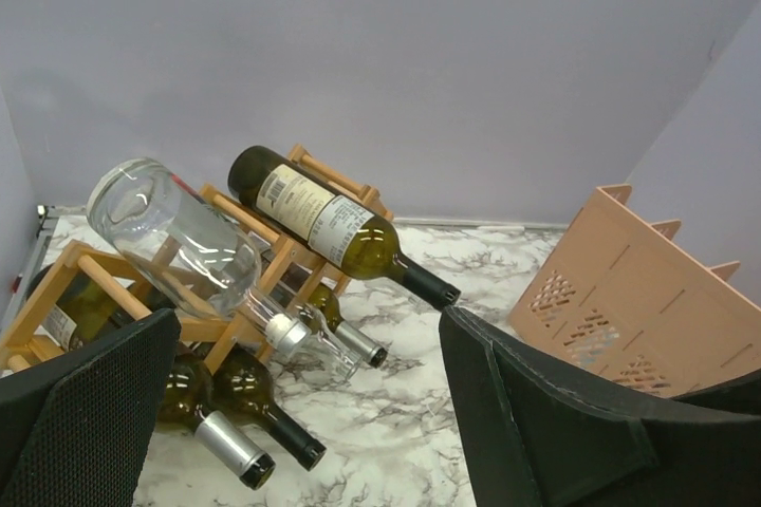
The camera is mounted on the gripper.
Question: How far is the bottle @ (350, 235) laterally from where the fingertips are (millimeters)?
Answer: From here, 29 millimeters right.

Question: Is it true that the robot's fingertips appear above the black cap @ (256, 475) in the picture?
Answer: Yes.

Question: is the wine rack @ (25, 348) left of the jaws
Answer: Yes.

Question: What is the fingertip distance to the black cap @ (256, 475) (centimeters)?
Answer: Something like 26.7 centimeters.

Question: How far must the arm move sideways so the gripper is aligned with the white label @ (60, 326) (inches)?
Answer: Probably 9.4 inches left.

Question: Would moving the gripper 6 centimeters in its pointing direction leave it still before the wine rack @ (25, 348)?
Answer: Yes.

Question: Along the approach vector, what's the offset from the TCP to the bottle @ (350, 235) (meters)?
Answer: Roughly 0.239 meters ahead of the tips.

